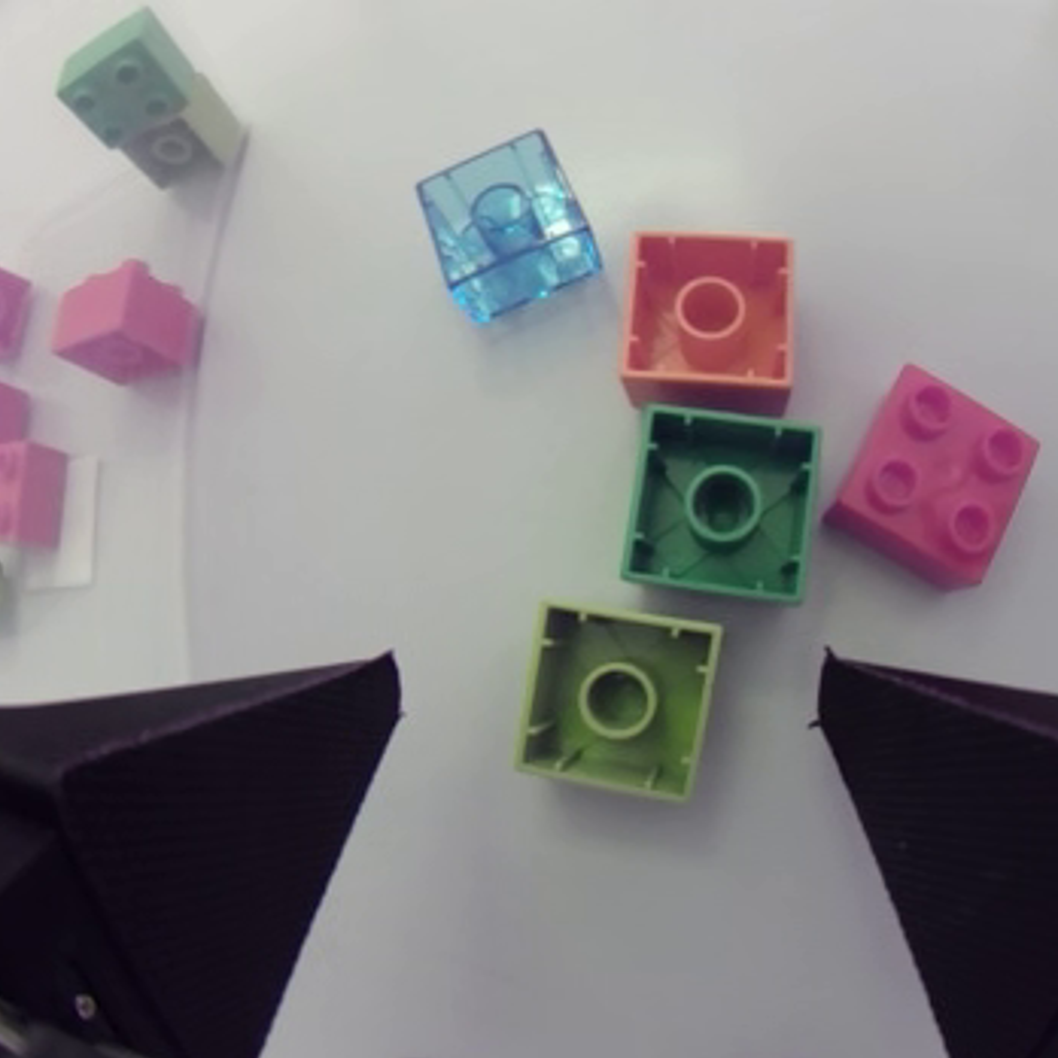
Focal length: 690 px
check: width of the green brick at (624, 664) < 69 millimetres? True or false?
True.
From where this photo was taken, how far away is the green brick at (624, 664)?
About 11.5 centimetres.
